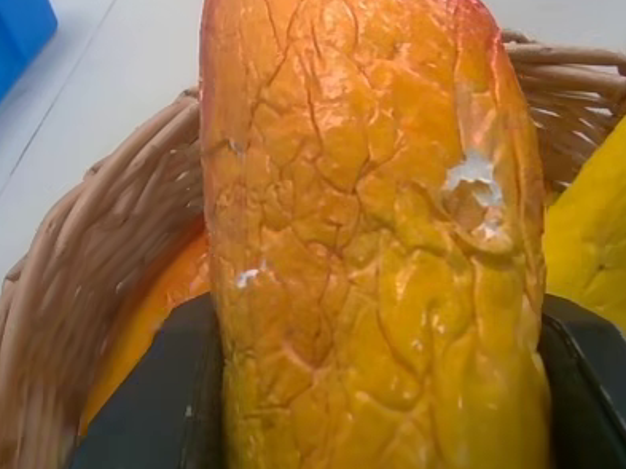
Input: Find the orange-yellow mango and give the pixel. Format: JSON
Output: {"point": [373, 289]}
